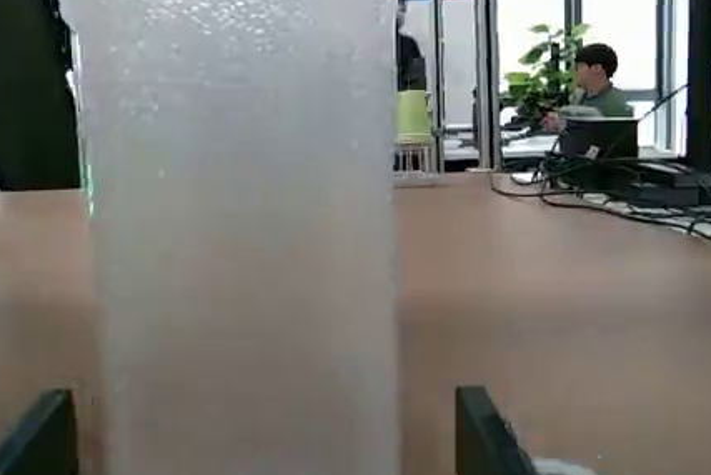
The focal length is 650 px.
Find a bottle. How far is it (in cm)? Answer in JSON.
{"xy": [242, 167], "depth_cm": 10.8}
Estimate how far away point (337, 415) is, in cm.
11.4
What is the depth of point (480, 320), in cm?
46.5
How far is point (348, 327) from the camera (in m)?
0.11
